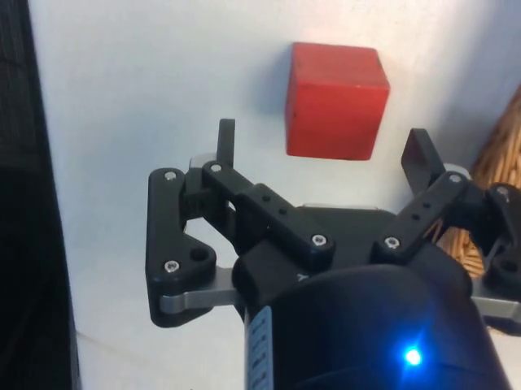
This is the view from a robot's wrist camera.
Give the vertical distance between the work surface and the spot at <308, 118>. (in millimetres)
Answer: 50 millimetres
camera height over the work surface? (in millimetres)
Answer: 285 millimetres
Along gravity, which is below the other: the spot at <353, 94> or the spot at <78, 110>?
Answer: the spot at <78, 110>
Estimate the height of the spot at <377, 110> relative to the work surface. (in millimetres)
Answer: 51 millimetres
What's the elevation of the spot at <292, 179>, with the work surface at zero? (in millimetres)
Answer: 0 millimetres
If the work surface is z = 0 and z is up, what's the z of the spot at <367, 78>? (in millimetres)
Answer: 40 millimetres
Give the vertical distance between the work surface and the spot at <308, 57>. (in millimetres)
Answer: 21 millimetres
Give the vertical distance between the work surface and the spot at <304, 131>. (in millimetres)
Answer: 50 millimetres
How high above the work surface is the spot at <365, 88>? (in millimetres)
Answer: 50 millimetres
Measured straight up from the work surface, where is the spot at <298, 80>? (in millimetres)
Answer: 48 millimetres
